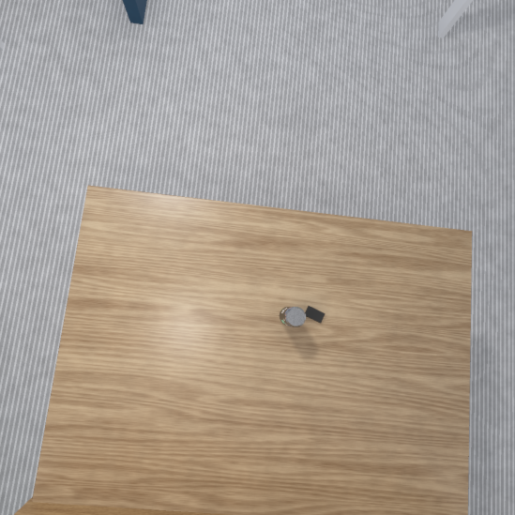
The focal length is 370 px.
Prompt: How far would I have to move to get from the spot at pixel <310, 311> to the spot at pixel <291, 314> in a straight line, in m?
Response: About 0.145 meters

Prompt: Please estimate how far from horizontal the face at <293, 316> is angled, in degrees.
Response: About 1°

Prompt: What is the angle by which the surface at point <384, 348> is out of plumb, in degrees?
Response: About 90°

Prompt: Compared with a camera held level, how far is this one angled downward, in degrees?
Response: About 82°

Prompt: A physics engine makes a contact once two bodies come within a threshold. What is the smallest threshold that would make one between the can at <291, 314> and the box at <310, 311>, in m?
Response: About 0.019 meters

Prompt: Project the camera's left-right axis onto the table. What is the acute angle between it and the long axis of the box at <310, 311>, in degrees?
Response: About 26°

